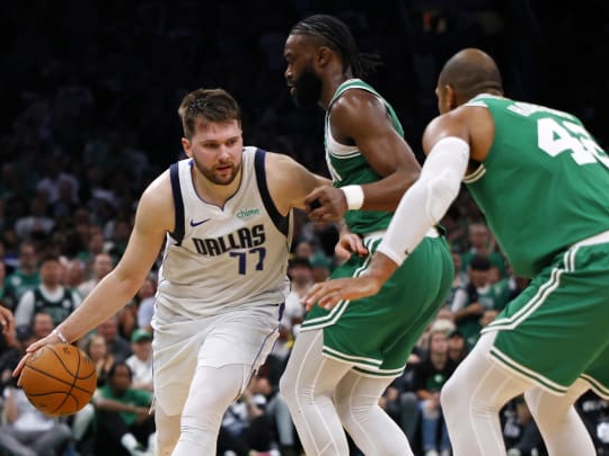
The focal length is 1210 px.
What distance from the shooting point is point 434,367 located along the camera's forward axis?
11.0m

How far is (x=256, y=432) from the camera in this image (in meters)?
10.9

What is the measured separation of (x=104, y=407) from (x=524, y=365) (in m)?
6.92

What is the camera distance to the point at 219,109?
5.56 meters

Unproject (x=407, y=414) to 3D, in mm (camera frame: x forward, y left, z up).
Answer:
(10858, -925, -1679)

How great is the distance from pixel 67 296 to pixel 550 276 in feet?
25.9

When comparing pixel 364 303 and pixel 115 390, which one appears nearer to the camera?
pixel 364 303

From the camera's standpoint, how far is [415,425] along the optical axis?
10.9 metres

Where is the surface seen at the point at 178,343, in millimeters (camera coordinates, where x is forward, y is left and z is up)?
(5840, 607, -561)

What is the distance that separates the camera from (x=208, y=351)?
554 cm

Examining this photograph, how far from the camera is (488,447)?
463cm

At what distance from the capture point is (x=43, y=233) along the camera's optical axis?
13879 millimetres

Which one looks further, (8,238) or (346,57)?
(8,238)

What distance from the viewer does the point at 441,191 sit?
451cm

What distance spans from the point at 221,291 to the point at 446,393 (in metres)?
1.52

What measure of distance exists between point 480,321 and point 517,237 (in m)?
6.59

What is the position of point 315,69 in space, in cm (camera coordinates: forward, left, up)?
(570, -5, 75)

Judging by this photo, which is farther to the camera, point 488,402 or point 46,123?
point 46,123

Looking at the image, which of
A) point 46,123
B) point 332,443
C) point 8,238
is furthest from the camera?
point 46,123

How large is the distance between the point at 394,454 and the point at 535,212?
1390 mm

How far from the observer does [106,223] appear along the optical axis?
14844mm

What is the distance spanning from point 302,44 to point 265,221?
2.80ft

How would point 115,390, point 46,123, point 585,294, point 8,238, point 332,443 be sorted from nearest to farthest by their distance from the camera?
point 585,294 < point 332,443 < point 115,390 < point 8,238 < point 46,123
